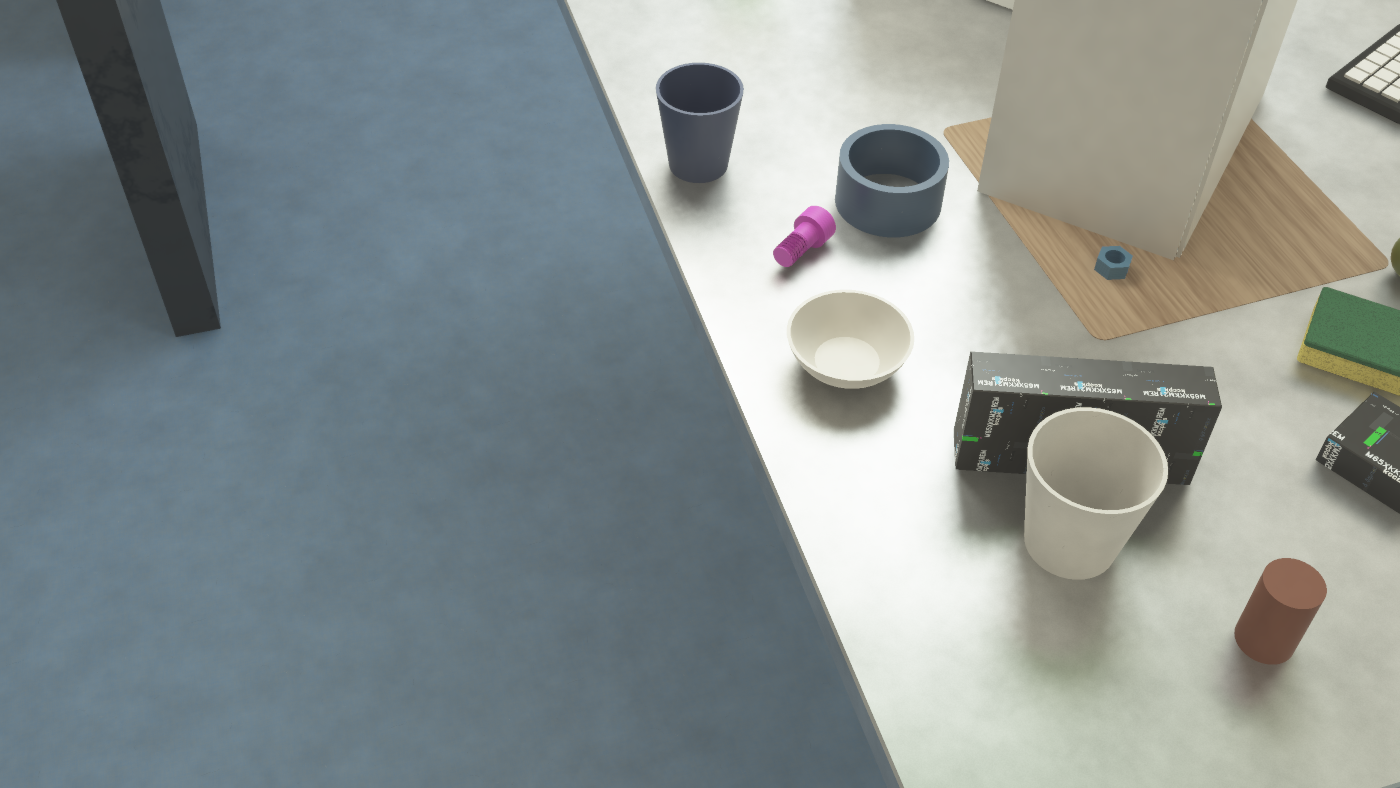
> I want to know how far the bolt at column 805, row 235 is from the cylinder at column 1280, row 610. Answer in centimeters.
47.3 cm
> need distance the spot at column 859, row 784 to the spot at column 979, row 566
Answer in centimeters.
77.3 cm
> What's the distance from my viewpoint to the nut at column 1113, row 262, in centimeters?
121.3 cm
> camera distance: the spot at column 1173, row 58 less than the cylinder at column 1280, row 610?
no
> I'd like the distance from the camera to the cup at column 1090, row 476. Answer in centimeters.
101.7 cm
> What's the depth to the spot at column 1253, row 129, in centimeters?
133.7 cm
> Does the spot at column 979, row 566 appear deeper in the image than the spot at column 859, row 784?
no
